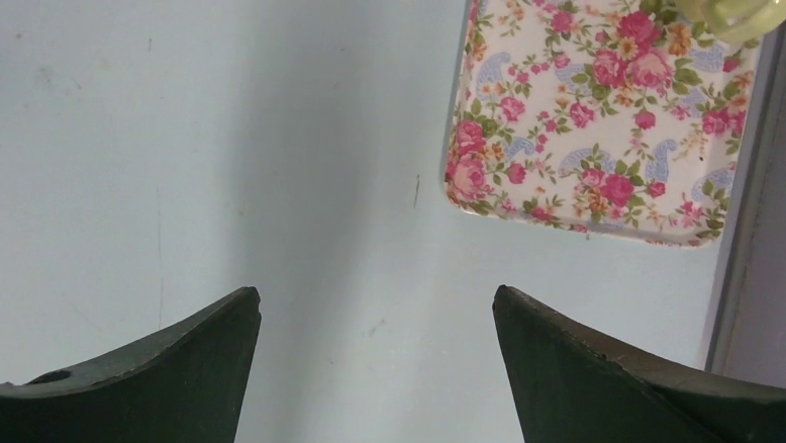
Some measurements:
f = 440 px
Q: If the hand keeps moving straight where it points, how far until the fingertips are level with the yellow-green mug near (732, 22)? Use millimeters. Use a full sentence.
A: Along where the gripper points, the separation between its tips and the yellow-green mug near (732, 22) is 212 mm.
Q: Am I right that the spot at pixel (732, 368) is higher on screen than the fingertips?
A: No.
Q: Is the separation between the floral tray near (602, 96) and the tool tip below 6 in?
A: No
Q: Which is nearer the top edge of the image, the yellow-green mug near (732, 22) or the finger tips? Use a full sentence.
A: The yellow-green mug near (732, 22) is nearer the top of the image than the finger tips.
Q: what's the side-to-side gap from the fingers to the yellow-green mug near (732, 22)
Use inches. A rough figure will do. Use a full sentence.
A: In the left-right direction, the yellow-green mug near (732, 22) is displaced from the claw by 9 in to the right.
